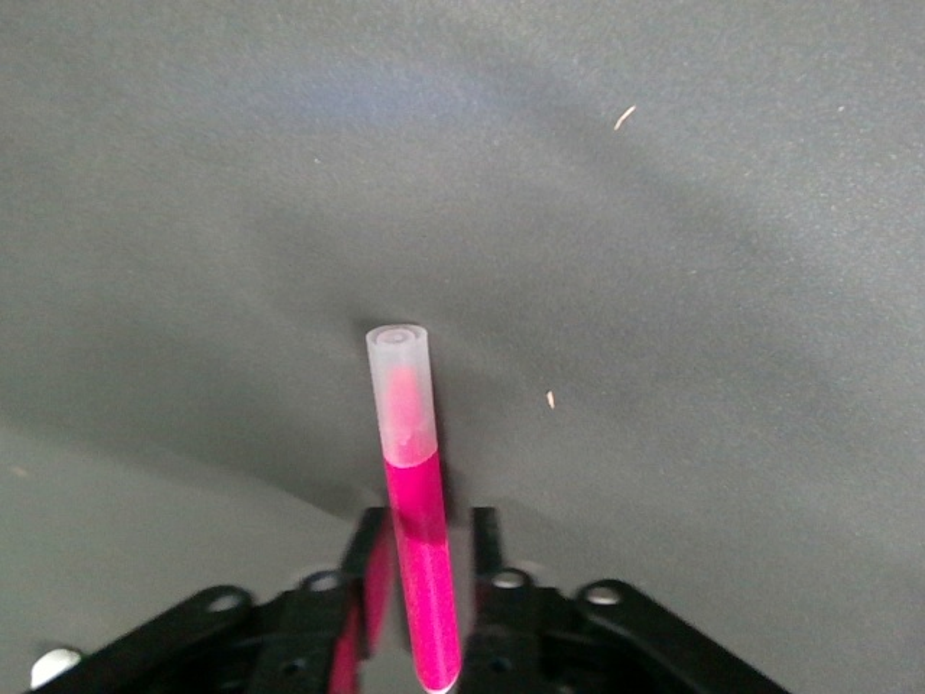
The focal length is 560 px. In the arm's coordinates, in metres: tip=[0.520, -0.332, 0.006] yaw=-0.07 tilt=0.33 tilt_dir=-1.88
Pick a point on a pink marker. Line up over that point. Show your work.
Pink marker: at (399, 362)
Spot straight below the gripper: (431, 565)
Error right in the picture ≈ -0.005 m
Error up in the picture ≈ 0.064 m
Picture right, in the arm's axes = (cos(yaw), sin(yaw)) = (cos(-0.07), sin(-0.07)) = (0.998, -0.070)
Picture up, in the arm's axes = (-sin(yaw), cos(yaw)) = (0.070, 0.998)
Move = error right × picture right + error up × picture up = -0.005 × (0.998, -0.070) + 0.064 × (0.070, 0.998) = (-0.001, 0.064) m
Goal = tip + move = (0.520, -0.332) + (-0.001, 0.064) = (0.519, -0.268) m
Length of the move = √((-0.001)² + 0.064²) = 0.064 m
Lined up to begin with (within 0.02 m)? 0.064 ≥ 0.02, so no
